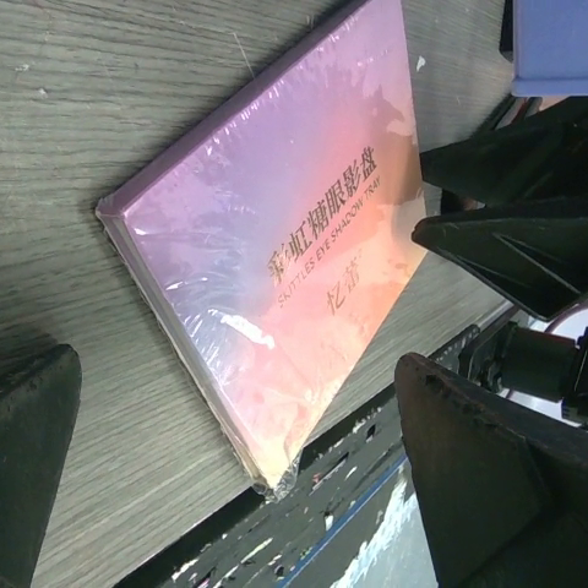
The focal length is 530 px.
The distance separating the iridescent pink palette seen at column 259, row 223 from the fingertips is six centimetres.
